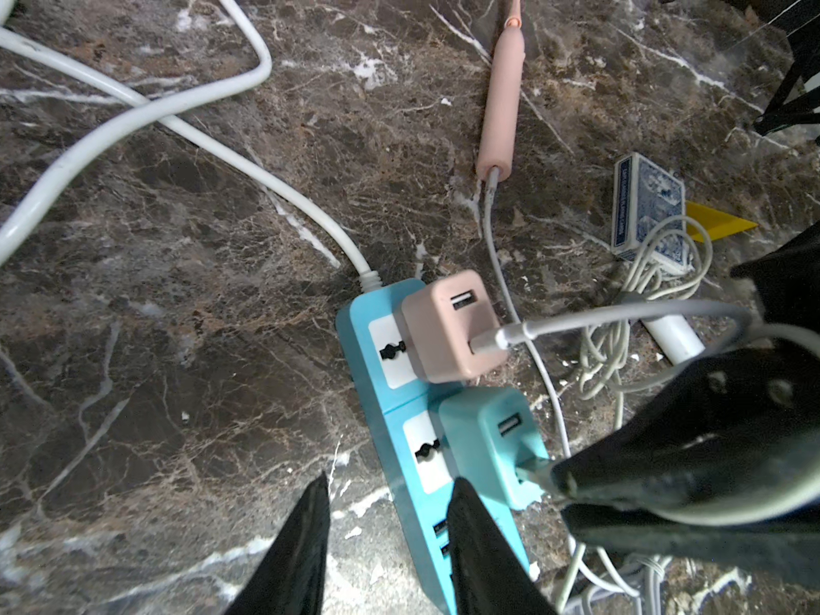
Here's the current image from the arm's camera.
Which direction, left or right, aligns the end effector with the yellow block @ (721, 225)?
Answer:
right
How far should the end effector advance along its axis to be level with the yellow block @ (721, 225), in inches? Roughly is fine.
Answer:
about 10 inches
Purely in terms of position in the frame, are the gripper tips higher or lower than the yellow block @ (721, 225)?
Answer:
lower
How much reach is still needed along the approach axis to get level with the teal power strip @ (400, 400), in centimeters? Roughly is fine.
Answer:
about 7 centimeters
